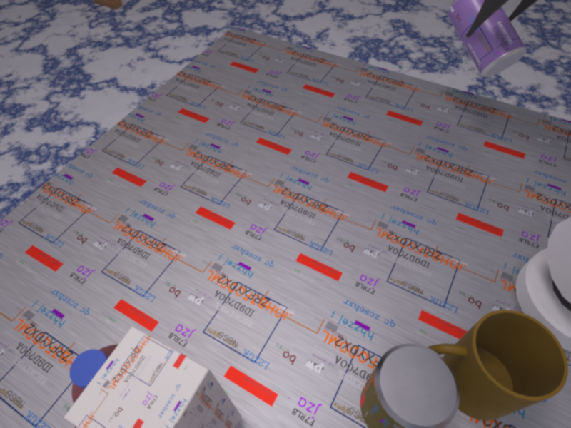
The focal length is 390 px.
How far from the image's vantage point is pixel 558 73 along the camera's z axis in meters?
1.879

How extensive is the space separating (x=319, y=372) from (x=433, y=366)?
0.488 feet

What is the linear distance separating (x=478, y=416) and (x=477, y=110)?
53.4 centimetres

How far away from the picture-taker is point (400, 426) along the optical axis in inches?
13.01

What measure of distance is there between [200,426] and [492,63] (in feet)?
1.964

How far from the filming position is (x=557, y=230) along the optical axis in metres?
0.429

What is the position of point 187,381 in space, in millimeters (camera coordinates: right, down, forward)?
(-67, 115, 266)

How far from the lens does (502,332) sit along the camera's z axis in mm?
417

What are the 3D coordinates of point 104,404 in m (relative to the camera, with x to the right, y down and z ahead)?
(-0.121, 0.127, 0.259)

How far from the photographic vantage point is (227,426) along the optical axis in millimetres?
383

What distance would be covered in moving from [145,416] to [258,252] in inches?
12.38

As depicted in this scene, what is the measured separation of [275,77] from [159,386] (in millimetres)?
672

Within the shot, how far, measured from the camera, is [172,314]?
502mm

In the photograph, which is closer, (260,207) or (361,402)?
(361,402)

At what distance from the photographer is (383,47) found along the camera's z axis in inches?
80.84

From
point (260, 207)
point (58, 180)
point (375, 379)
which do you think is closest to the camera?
point (375, 379)

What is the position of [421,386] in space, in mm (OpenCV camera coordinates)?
(120, 152, 341)

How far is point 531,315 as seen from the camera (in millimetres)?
474

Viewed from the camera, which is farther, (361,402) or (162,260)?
(162,260)

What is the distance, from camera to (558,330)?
44.7 cm

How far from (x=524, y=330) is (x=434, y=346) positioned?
3.76 inches

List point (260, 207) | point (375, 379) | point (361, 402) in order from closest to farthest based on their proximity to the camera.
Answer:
point (375, 379)
point (361, 402)
point (260, 207)

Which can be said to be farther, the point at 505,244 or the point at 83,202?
the point at 83,202
